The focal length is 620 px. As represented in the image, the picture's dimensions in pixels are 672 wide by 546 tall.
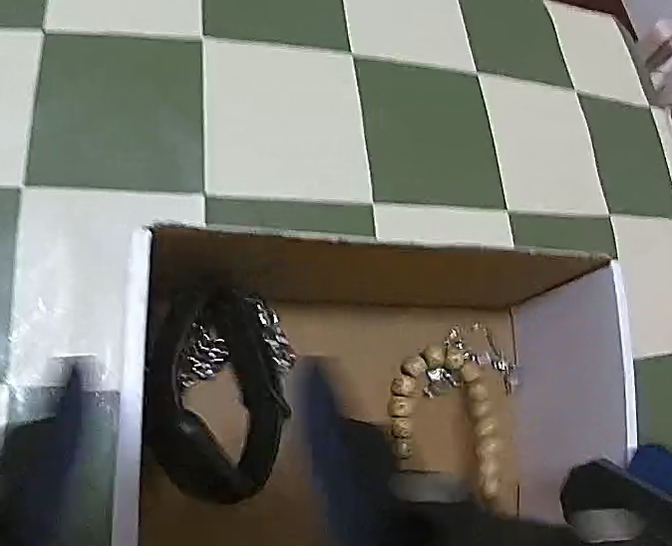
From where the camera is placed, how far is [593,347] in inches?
8.80

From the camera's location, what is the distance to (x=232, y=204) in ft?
0.798

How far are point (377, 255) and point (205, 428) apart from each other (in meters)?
0.083

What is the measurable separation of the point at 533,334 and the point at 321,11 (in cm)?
18.4

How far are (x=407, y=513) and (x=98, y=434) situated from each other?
15.3 centimetres

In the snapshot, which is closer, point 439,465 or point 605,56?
point 439,465

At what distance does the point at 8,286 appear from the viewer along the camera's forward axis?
203 millimetres

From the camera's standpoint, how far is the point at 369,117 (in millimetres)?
279

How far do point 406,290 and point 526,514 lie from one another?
0.119 m

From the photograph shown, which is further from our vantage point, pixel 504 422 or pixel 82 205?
pixel 504 422

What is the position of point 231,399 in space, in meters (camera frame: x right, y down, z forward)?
(-0.037, 0.047, 0.223)

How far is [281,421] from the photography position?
21.2 centimetres

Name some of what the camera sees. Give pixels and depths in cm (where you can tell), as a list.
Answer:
- tan wooden bead bracelet [479,443]
- black band [219,432]
- open cardboard box [359,257]: 19.4 cm
- green-and-cream checkered table [84,104]: 23.2 cm

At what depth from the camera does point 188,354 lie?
212 mm

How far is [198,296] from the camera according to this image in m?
0.205

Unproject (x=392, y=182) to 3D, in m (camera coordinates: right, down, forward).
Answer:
(0.026, -0.040, 0.273)

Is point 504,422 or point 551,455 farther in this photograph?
point 504,422

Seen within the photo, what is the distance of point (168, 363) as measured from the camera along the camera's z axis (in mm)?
198
